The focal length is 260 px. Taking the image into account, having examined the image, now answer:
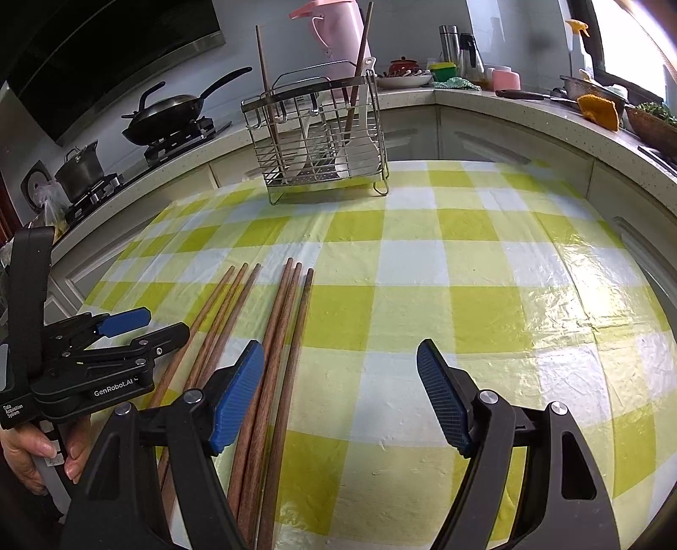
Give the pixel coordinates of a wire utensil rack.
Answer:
(321, 139)

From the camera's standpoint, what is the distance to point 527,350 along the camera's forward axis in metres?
0.131

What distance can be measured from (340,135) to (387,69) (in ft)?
3.298

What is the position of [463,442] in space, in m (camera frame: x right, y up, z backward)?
(0.037, -0.049, -0.061)

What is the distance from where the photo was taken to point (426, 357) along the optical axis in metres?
0.106

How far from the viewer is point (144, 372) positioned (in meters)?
0.118

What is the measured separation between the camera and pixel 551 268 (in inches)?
6.73

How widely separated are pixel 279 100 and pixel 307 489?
0.326 metres

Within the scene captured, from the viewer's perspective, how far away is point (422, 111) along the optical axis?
1.784 ft

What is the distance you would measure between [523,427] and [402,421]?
0.074m

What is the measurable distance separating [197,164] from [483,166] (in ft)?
1.840

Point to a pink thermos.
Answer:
(339, 33)

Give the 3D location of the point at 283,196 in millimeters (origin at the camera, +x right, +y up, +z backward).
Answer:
(-83, 120, -358)

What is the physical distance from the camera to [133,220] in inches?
20.13

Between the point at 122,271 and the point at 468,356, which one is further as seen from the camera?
the point at 122,271

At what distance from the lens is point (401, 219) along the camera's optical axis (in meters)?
0.258

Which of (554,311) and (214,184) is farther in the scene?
(214,184)

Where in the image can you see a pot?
(81,169)

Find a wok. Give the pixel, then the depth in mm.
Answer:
[169, 114], 517 mm

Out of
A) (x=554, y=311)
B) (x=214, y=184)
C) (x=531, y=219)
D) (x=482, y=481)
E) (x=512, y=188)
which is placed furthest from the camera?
(x=214, y=184)

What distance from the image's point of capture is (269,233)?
0.947 feet

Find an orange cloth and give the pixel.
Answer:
(598, 112)
